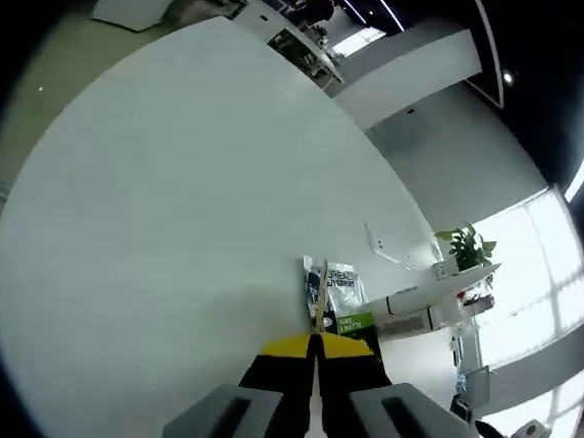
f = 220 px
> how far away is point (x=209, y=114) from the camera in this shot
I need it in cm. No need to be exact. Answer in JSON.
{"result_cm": 21}
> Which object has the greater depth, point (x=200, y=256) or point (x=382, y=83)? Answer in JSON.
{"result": "point (x=382, y=83)"}
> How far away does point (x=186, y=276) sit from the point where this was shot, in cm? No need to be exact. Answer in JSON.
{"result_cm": 12}
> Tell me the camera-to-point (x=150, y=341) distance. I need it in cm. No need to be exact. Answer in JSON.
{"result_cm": 9}
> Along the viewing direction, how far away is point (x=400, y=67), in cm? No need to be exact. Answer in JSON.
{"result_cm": 172}
